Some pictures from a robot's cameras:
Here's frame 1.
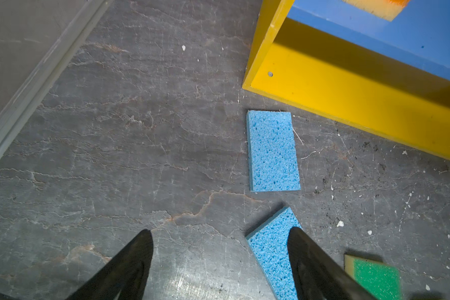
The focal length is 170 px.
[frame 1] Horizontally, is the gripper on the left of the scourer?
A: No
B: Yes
B
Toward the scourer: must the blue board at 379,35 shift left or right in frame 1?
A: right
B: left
B
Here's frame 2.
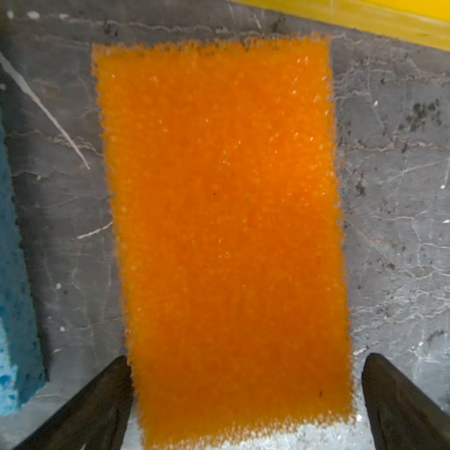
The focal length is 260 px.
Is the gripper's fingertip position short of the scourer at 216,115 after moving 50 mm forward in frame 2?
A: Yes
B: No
B
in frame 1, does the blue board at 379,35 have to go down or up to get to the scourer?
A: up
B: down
B
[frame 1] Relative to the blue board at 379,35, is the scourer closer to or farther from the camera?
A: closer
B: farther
B
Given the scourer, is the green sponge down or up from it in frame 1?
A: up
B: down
B
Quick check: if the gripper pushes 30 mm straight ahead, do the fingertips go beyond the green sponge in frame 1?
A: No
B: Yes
A
